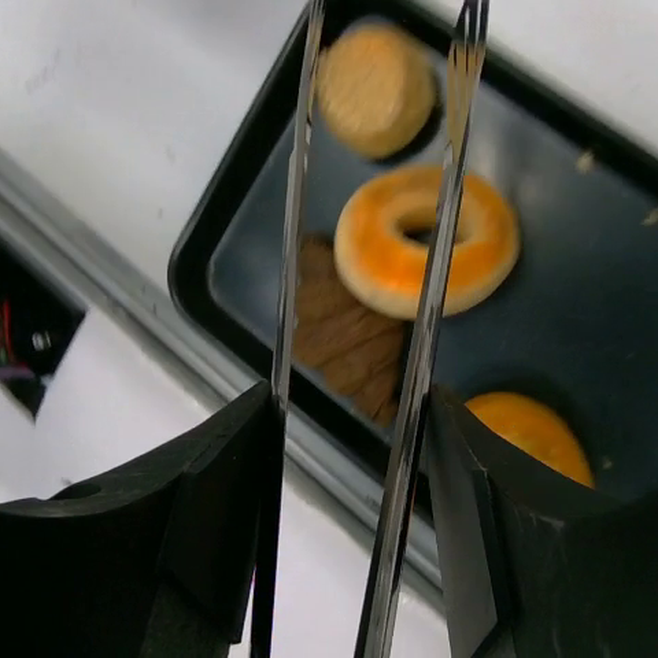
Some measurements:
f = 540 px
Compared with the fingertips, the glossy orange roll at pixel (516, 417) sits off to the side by 8.4 cm right.
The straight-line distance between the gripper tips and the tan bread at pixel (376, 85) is 19.8 cm.
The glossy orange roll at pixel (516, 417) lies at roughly 29.3 cm from the camera.
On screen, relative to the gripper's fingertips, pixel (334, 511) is lower.
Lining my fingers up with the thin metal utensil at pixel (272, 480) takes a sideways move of 1.9 cm left.
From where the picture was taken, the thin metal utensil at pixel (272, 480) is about 13.5 cm away.
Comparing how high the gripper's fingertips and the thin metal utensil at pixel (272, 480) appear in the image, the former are higher.
